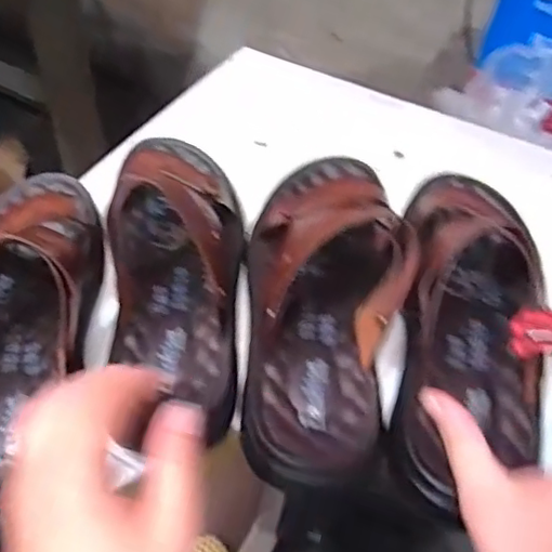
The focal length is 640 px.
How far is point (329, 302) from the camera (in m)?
0.402
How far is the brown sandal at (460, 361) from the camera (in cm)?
43.7
